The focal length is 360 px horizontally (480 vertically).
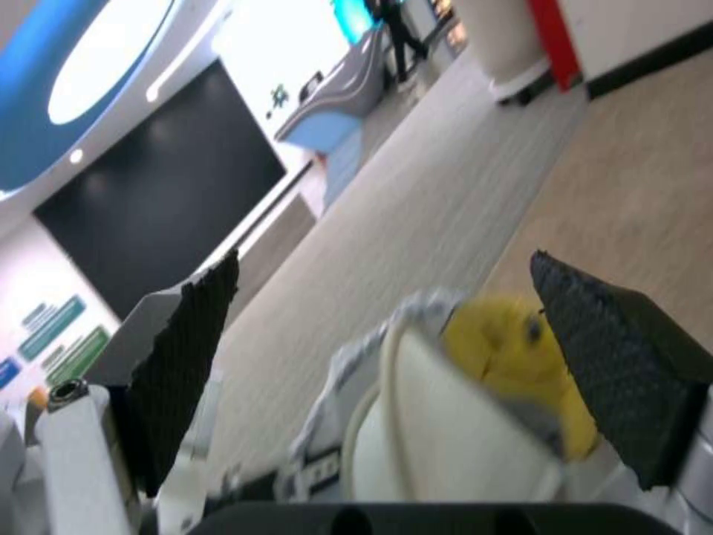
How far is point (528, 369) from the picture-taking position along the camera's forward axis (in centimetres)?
21.8

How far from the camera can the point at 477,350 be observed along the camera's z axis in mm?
236

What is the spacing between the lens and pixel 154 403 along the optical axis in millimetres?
79

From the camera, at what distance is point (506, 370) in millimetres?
225
